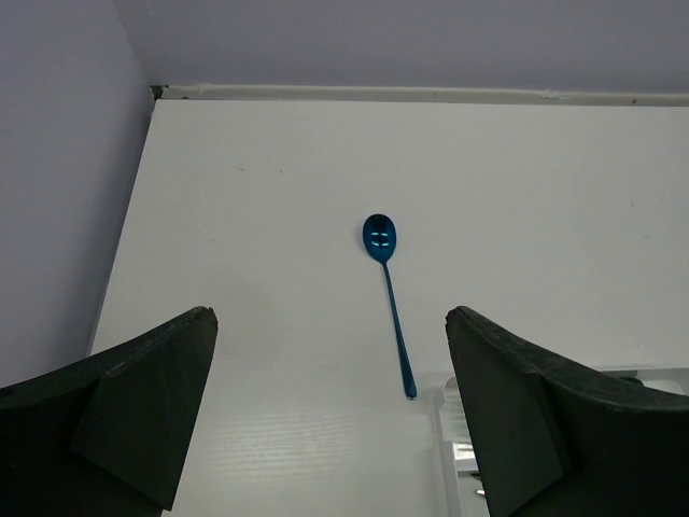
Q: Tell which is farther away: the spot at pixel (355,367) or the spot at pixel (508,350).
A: The spot at pixel (355,367)
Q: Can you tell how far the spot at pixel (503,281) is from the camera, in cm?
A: 48.1 cm
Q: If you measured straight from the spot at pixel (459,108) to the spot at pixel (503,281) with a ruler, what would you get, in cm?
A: 29.0 cm
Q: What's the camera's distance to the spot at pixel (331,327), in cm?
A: 44.4 cm
